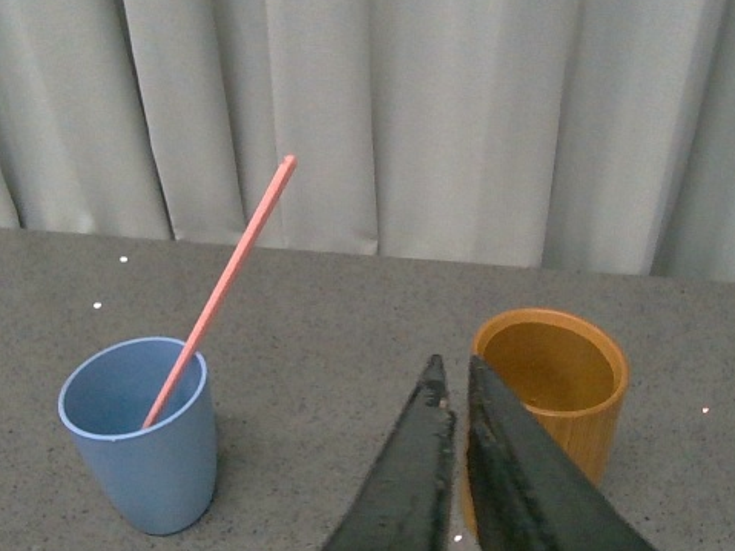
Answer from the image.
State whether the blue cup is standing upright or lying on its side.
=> upright
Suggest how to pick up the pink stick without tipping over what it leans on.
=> grip its upper end and lift gently
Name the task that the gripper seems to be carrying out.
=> grasping the orange cup
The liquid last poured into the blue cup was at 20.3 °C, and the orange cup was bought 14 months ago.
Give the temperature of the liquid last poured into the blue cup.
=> 20.3 °C
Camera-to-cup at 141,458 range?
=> 32.3 cm
